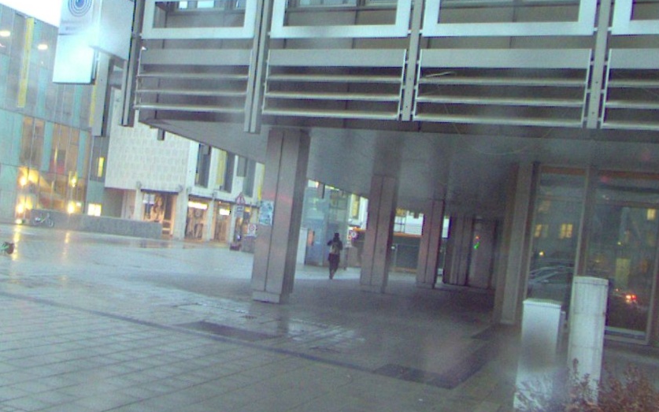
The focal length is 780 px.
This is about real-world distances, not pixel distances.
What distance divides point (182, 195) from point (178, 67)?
60370 millimetres

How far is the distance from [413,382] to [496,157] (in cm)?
779

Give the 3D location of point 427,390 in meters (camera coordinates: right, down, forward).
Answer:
(0.97, 1.81, 8.19)

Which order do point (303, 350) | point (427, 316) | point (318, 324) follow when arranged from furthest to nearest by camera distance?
point (427, 316) → point (318, 324) → point (303, 350)

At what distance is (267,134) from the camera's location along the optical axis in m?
15.2

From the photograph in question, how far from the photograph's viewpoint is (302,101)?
1379 cm

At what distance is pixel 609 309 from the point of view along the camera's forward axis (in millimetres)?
7798

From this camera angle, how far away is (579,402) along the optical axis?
6.92 metres

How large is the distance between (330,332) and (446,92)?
4216 millimetres

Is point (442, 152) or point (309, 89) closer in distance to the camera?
point (309, 89)

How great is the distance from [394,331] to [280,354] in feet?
13.1

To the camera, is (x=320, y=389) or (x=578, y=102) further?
(x=578, y=102)

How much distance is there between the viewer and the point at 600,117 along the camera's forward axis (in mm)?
11489

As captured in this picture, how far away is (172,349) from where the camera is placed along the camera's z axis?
323 inches

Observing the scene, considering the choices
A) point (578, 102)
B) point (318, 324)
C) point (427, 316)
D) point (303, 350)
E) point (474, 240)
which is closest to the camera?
point (303, 350)

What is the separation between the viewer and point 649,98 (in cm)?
1226

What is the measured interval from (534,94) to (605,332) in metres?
5.66

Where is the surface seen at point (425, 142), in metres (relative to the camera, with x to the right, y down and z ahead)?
(1.62, -1.07, 14.29)

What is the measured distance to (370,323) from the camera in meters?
13.3

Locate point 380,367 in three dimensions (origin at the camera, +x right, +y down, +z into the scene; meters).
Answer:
(0.56, 1.79, 9.16)

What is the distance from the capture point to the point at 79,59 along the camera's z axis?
1603cm

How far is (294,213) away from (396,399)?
7.17 metres

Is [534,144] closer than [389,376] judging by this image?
No
